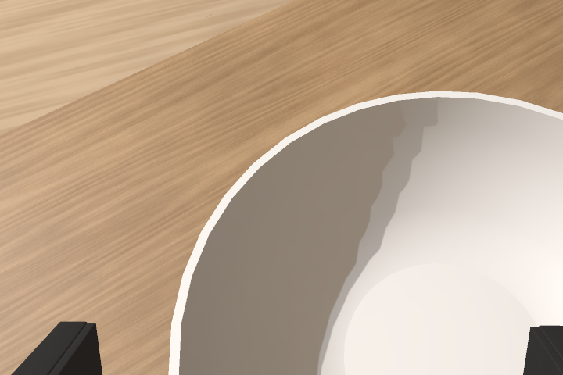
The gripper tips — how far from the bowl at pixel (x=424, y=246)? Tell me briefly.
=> The bowl is 119 millimetres away.
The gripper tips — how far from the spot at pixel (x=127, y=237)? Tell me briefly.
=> The spot at pixel (x=127, y=237) is 148 millimetres away.
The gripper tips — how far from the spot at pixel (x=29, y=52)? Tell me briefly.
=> The spot at pixel (x=29, y=52) is 266 millimetres away.
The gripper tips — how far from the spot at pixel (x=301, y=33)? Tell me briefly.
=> The spot at pixel (x=301, y=33) is 219 millimetres away.
